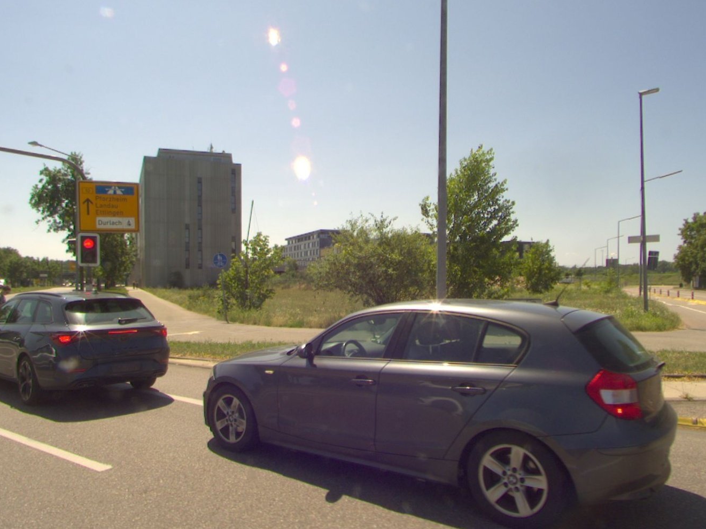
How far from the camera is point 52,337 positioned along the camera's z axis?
6446 millimetres

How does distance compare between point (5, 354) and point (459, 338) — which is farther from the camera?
point (5, 354)

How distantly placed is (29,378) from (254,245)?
53.6 ft

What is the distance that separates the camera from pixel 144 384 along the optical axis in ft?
24.9

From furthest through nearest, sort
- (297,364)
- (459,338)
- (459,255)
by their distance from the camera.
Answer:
(459,255) → (459,338) → (297,364)

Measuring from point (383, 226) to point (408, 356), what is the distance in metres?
16.1

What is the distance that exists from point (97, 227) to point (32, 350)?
10.2 metres

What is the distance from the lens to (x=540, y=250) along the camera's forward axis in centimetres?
4960

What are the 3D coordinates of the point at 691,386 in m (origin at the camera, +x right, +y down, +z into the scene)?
(5.32, 1.85, 8.41)

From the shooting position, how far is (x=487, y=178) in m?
18.6

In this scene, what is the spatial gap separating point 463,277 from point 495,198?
314 cm

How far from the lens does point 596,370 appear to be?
3.25m

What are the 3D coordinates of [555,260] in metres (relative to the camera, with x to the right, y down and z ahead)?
(18.54, -0.33, 49.04)

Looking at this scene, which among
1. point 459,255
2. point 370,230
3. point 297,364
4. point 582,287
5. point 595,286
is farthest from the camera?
point 595,286

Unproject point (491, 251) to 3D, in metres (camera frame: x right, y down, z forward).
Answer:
(4.80, -0.43, 18.46)

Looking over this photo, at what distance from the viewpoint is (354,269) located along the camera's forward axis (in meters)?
18.9

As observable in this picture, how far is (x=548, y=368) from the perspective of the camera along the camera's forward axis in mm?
3368

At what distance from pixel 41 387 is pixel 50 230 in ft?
108

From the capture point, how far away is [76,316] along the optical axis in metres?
6.53

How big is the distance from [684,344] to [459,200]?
7991 millimetres

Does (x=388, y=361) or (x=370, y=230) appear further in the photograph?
(x=370, y=230)

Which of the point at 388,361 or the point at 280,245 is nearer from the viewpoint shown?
the point at 388,361

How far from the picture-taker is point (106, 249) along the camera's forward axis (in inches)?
1499
